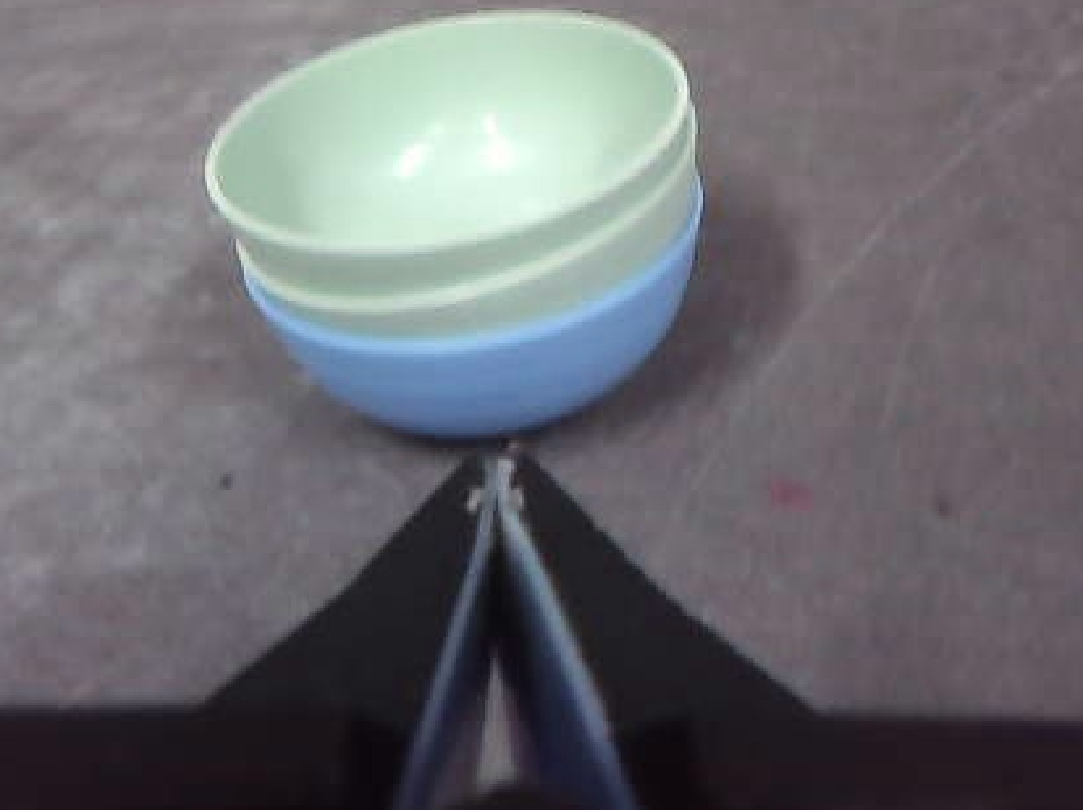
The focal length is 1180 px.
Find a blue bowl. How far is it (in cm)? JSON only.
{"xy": [494, 349], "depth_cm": 29.3}
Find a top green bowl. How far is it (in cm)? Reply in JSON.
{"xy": [449, 142], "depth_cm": 39.1}
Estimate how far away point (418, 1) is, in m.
0.67
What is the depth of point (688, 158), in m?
0.31
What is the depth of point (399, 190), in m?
0.39
